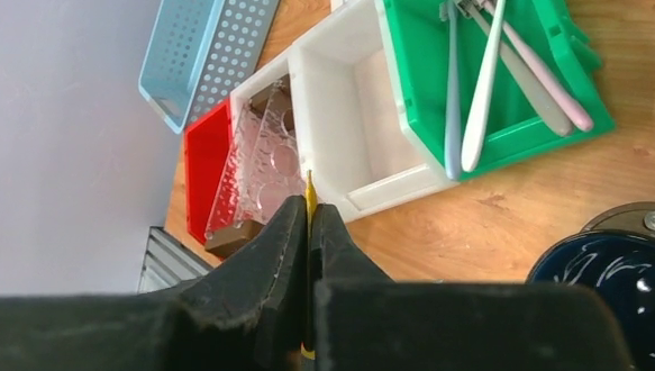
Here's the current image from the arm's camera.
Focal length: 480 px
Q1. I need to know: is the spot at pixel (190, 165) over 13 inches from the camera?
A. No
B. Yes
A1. B

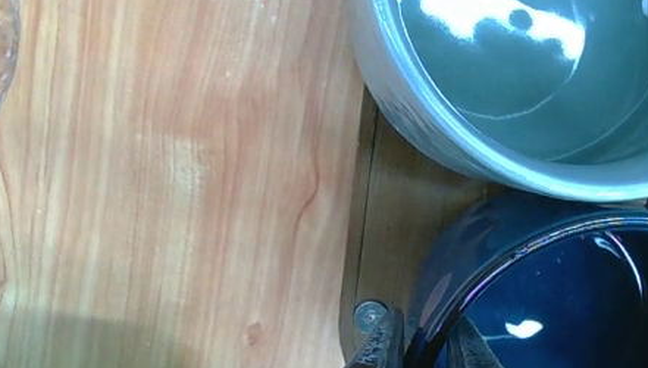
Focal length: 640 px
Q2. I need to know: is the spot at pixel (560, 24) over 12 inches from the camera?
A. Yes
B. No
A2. B

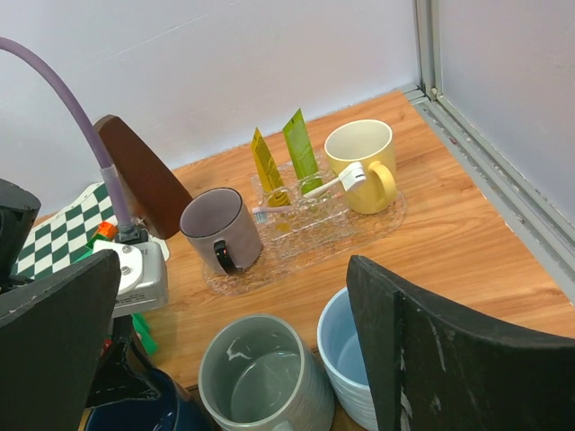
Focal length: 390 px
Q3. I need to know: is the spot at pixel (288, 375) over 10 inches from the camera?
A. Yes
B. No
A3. A

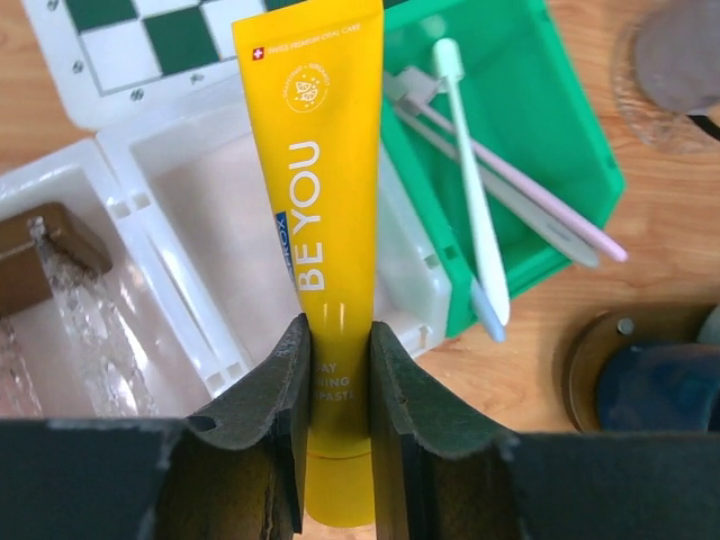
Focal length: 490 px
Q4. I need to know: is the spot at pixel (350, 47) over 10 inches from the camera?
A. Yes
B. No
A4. B

